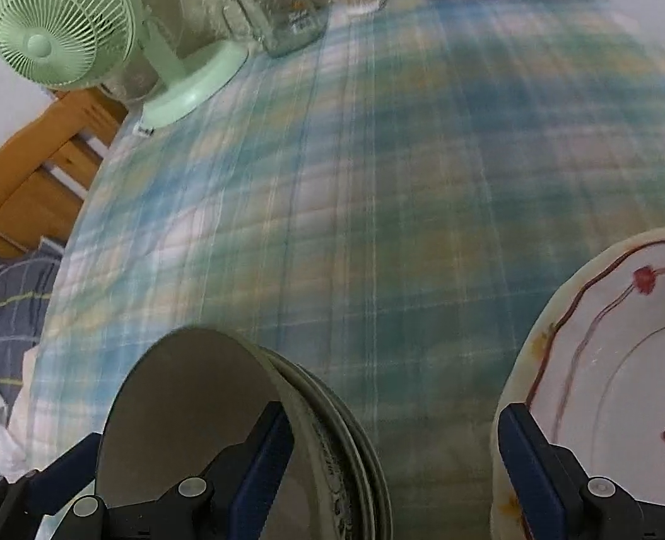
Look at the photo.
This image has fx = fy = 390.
I want to know how far the point at (x=284, y=94) is from the camera. Roughly is fine.
Roughly 367 millimeters
I want to know how far the point at (x=447, y=376) is from the camera. Roughly is fine.
Roughly 181 millimeters
I want to know how far the point at (x=91, y=215) is from the camera. Roughly is fine.
Roughly 423 millimeters
I want to know how far the point at (x=241, y=265) is from the camera. Roughly is fine.
Roughly 270 millimeters
I want to know how far the point at (x=366, y=156) is from the camera. Roughly is fine.
Roughly 275 millimeters
I want to know how far the point at (x=607, y=402) is from the camera. Roughly is fine.
Roughly 120 millimeters
What's the distance to the point at (x=457, y=114) from the camera position? Roughly is fine.
Roughly 265 millimeters
